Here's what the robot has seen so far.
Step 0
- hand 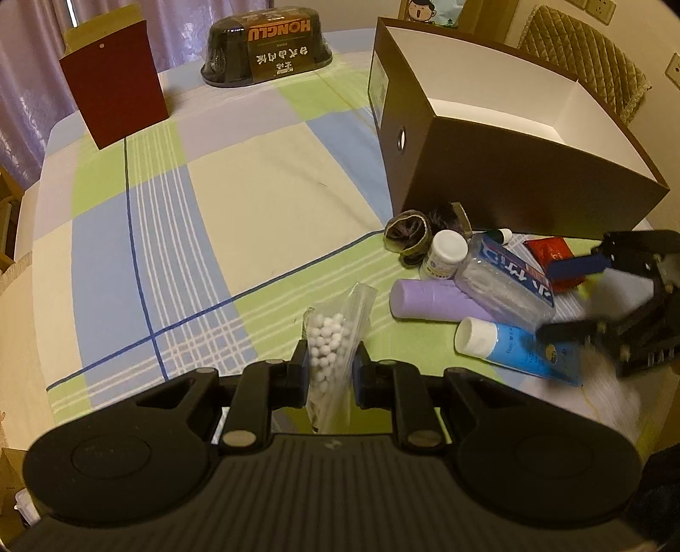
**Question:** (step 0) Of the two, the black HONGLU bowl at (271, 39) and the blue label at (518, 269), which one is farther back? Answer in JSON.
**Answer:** {"estimate": "black HONGLU bowl"}

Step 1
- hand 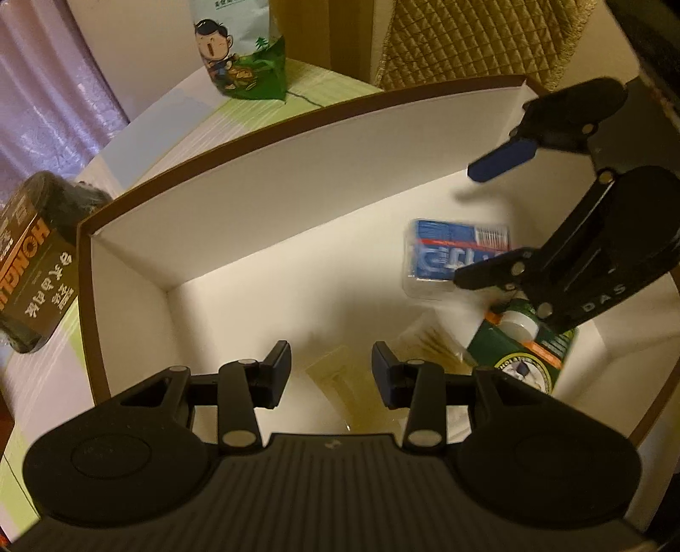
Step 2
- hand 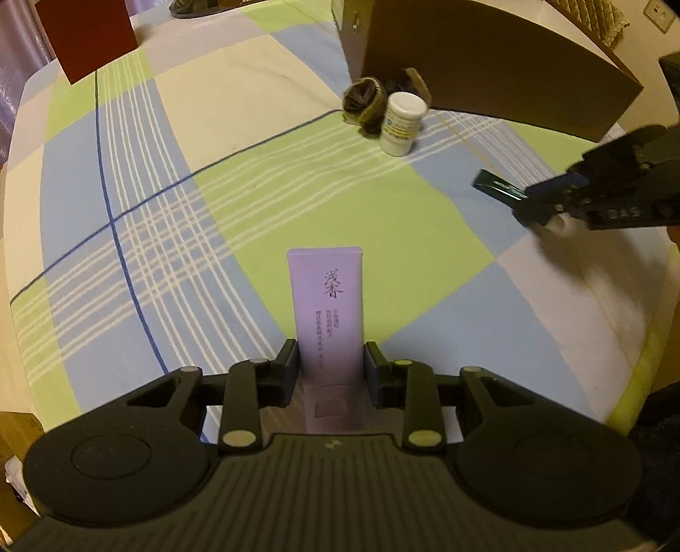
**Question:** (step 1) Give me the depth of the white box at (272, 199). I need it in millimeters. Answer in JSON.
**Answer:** {"estimate_mm": 210}

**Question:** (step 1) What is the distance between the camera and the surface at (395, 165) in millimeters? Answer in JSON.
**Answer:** {"estimate_mm": 235}

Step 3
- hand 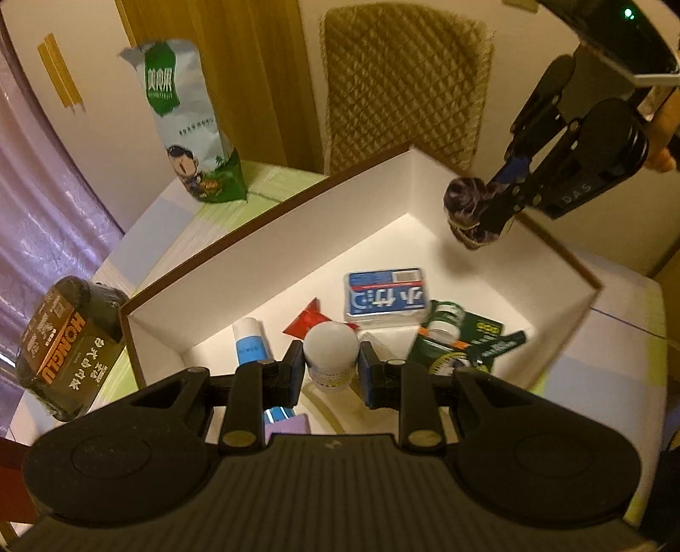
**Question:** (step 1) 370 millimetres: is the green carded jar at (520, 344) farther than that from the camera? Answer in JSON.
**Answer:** {"estimate": false}

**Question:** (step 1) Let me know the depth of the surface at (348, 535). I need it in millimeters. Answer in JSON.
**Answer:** {"estimate_mm": 35}

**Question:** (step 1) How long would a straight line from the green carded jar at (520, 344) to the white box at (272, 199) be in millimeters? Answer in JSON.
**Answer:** {"estimate_mm": 218}

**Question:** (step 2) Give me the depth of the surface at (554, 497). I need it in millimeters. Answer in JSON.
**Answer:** {"estimate_mm": 35}

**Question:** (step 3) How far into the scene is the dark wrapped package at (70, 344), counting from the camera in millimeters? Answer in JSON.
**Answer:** {"estimate_mm": 269}

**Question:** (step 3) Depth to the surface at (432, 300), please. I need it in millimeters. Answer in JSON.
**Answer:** {"estimate_mm": 323}

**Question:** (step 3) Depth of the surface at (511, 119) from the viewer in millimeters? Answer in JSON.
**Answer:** {"estimate_mm": 656}

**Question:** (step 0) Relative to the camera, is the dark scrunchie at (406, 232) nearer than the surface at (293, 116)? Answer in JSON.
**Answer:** {"estimate": true}

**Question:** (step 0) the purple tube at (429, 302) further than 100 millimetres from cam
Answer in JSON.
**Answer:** {"estimate": true}

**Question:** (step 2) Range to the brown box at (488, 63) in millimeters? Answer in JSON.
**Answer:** {"estimate_mm": 203}

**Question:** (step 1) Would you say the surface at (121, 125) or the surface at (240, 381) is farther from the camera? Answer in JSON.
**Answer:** {"estimate": "surface at (121, 125)"}

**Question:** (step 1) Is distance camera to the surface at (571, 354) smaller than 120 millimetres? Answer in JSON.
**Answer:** {"estimate": false}

